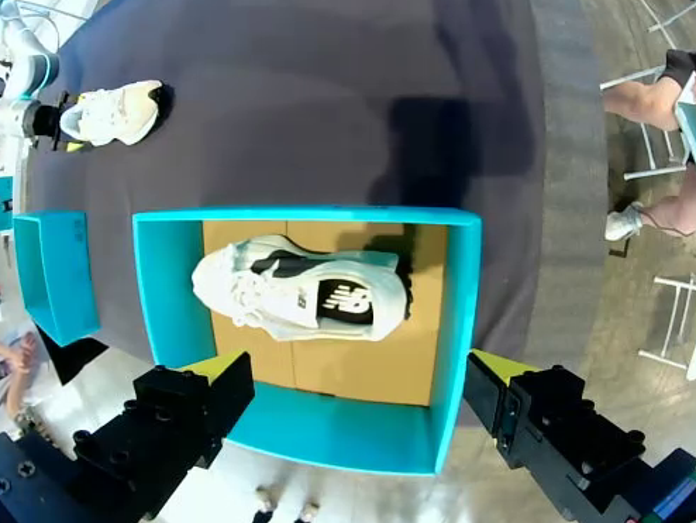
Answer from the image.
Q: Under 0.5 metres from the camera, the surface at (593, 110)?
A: Yes
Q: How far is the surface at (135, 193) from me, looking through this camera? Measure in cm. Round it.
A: 45 centimetres
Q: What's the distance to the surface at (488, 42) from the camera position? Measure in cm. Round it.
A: 29 centimetres
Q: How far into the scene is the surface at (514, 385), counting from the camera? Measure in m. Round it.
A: 0.07 metres
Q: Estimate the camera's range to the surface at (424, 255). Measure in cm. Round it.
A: 36 centimetres
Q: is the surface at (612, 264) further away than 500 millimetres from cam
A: Yes
